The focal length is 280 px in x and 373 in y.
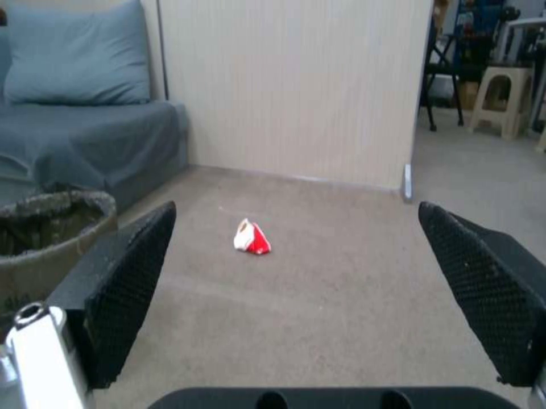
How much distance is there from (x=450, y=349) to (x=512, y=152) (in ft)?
6.656

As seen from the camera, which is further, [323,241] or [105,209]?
[323,241]

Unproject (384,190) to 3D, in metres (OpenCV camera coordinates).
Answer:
(0.564, -0.051, 1.424)

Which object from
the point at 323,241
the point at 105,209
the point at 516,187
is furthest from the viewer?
the point at 516,187

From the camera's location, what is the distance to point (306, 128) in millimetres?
1508

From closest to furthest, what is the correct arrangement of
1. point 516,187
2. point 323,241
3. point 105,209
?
point 105,209 < point 323,241 < point 516,187

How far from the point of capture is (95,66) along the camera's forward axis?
4.690ft

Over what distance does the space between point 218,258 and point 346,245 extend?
458mm

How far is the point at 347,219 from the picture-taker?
117.6cm

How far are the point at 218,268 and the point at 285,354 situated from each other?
35.4 centimetres

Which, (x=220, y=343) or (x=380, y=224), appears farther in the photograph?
(x=380, y=224)

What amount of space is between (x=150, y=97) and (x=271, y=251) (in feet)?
3.984

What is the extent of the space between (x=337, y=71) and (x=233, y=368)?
3.801ft

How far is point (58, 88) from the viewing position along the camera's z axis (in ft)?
4.584

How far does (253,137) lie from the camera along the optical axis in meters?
1.607

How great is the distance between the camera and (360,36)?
1.300 metres

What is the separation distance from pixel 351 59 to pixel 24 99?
5.430ft

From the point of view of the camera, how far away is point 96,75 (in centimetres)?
142.3

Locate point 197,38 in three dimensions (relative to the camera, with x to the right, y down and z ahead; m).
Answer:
(-0.423, -0.681, 1.517)

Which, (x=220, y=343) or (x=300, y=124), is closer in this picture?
(x=220, y=343)

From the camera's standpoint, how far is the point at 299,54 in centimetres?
140.0

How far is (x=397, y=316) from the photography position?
0.721 m

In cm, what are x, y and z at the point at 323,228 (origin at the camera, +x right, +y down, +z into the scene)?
(19.3, 7.3, 111.1)
